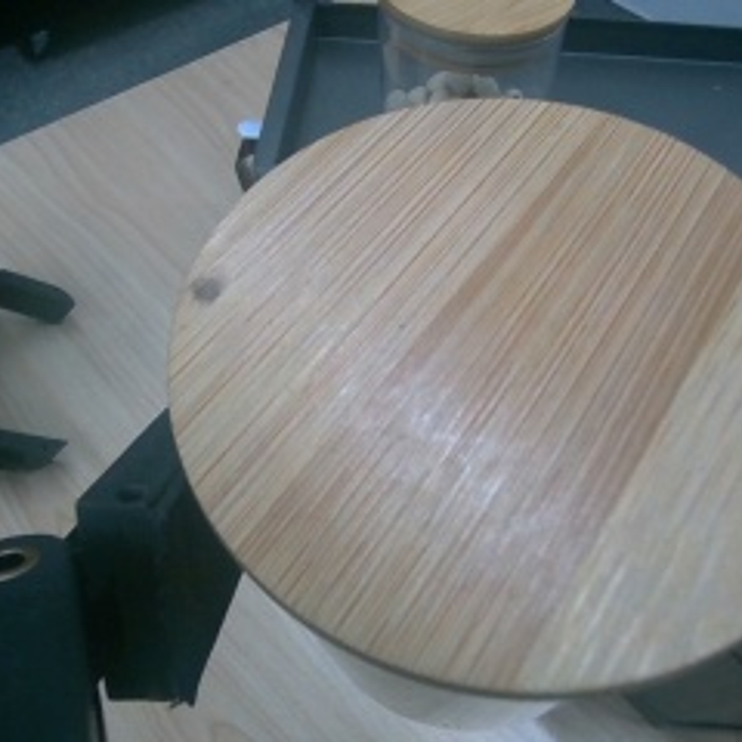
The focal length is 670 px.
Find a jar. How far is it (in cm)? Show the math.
Position in the image: (465, 47)
Edges: (384, 55), (558, 55)
Size in the image = 558 - 384 = 174 px
Physical size ~ 5.6 cm
Distance = focal length * physical size / size in the image = 670 * 5.6 / 174 = 21.6 cm
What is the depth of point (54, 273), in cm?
39.5
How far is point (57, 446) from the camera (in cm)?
31.8
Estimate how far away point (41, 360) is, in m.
0.362
